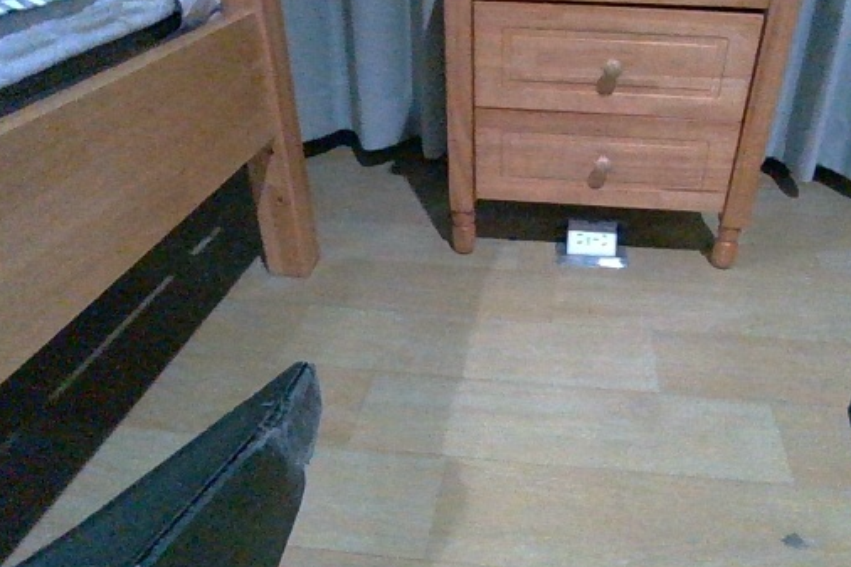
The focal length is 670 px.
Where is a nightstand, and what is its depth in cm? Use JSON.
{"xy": [618, 41], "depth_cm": 87.3}
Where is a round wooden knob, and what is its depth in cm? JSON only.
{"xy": [602, 165], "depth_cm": 95.7}
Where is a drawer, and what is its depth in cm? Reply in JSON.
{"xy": [577, 58], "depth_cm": 88.8}
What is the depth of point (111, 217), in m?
0.581
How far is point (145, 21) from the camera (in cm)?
64.6
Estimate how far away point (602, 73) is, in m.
0.893
